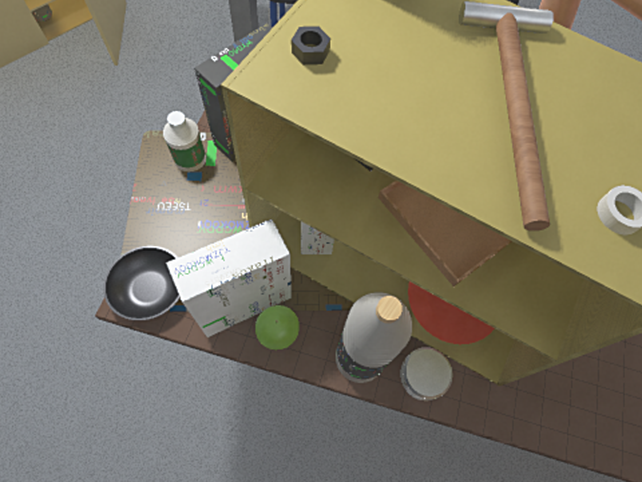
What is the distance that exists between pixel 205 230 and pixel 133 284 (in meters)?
0.156

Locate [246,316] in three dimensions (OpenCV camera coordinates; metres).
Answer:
(-0.129, 0.131, 0.895)

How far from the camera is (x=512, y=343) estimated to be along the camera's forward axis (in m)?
0.901

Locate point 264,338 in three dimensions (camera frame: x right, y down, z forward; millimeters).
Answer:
(-93, 159, 842)

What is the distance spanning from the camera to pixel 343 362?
807 mm

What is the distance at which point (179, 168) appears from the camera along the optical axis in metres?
1.014

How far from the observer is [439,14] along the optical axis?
60.4cm

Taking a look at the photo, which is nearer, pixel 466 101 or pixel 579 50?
pixel 466 101

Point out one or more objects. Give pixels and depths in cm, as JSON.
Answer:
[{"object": "hammer", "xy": [516, 98], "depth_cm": 52.6}, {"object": "bottle", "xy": [183, 142], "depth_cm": 93.3}, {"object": "can", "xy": [425, 374], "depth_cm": 84.8}]

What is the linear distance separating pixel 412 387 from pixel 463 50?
53.9 centimetres

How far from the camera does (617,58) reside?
591 mm

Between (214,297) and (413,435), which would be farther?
(413,435)

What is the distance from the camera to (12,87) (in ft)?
6.987

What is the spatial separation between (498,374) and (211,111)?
0.696 metres

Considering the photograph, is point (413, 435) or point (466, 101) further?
point (413, 435)

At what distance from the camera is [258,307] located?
2.889 ft

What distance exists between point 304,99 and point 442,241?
31.0cm

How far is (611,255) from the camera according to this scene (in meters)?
0.483
